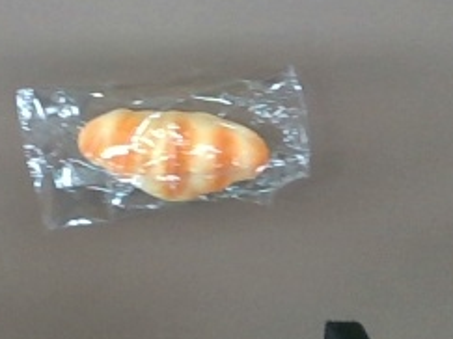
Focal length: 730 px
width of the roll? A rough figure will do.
About 6cm
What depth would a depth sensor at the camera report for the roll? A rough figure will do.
About 49cm
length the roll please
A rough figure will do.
About 13cm
